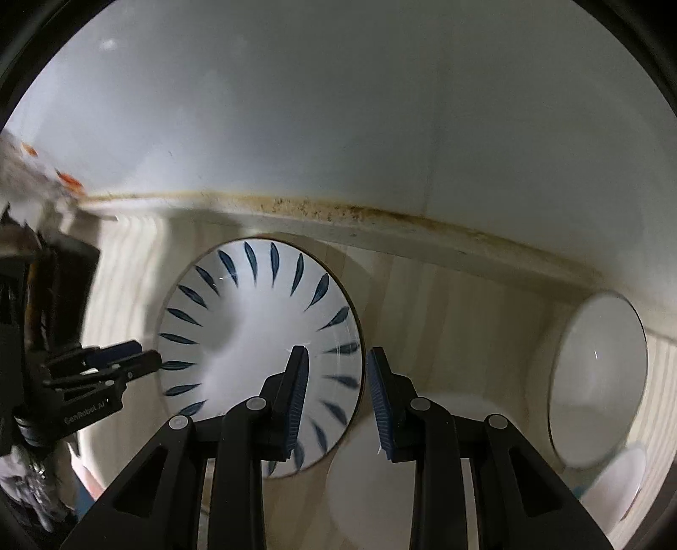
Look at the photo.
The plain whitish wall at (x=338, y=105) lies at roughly three inches from the camera.
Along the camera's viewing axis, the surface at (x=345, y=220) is six inches out.
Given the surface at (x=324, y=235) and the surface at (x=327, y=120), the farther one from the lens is the surface at (x=324, y=235).
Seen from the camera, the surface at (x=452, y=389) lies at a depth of six inches.
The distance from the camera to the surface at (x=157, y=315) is nine inches.
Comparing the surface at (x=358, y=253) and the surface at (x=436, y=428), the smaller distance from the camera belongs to the surface at (x=436, y=428).
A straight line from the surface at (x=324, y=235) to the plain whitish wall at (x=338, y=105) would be four inches long.
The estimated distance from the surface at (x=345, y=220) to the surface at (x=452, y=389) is six inches.
